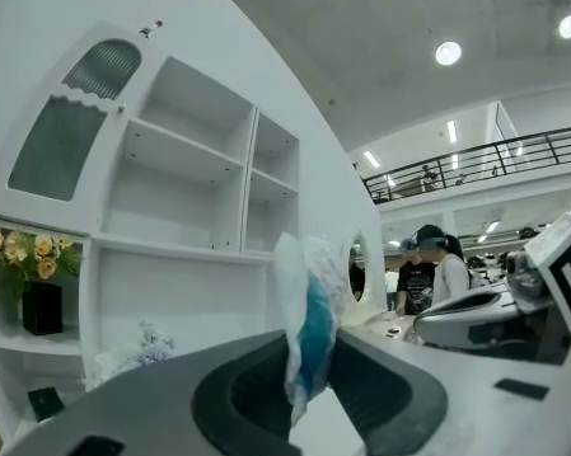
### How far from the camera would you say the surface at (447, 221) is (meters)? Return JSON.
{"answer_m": 2.93}

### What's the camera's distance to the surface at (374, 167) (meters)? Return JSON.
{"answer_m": 5.33}

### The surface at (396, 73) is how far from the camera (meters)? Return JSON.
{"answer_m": 3.26}

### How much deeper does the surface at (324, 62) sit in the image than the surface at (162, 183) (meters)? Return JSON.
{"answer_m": 2.85}

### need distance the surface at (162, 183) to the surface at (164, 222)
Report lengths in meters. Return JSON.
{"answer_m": 0.15}

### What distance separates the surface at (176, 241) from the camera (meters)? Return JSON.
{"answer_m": 0.69}

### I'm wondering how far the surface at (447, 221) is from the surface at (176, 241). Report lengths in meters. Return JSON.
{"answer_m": 4.17}

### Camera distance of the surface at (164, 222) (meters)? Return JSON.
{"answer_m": 0.67}

